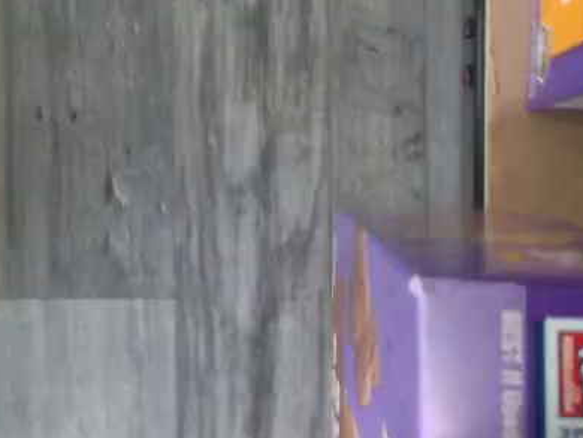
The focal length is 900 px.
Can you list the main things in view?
A grey wood-grain surface, a large purple box, part of another purple and orange box, and a tan surface are in view.

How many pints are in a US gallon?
Eight pints

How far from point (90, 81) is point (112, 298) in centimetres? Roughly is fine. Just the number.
11

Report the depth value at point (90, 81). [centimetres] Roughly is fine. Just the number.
44

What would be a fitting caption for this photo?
Boxes beside a grey wood-look floor

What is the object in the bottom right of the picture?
A purple printed carton

